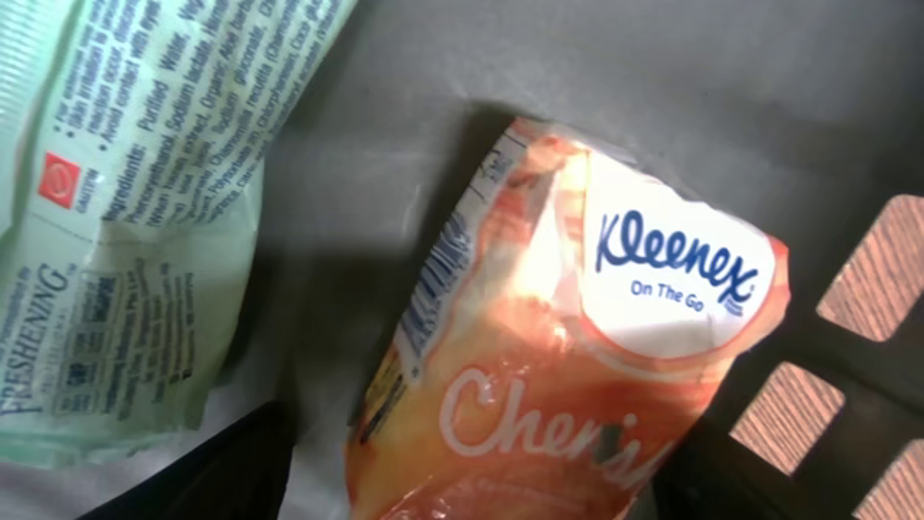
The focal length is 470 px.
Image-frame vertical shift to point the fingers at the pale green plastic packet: up
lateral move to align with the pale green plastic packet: left 1.4in
